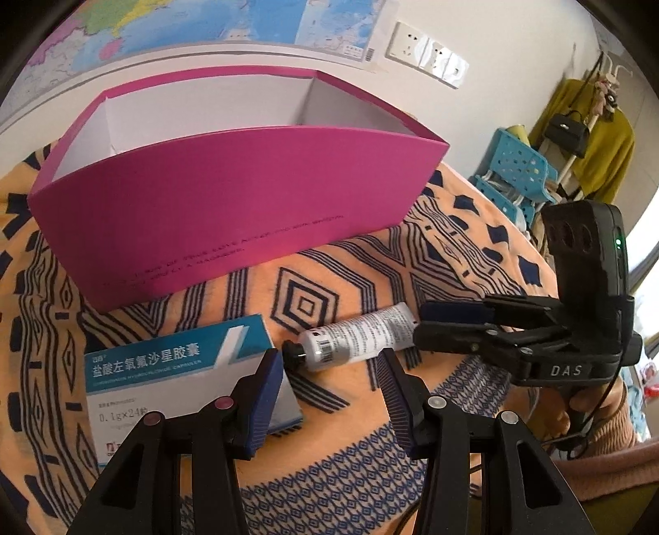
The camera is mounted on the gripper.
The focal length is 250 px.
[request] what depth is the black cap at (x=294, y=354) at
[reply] 13.3 centimetres.
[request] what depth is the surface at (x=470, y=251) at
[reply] 26.9 centimetres.
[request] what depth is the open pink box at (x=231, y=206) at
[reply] 12.4 centimetres.
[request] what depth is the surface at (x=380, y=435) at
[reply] 13.0 centimetres.
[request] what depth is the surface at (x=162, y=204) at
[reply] 9.6 centimetres.
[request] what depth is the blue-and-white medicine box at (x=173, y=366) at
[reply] 10.6 centimetres.
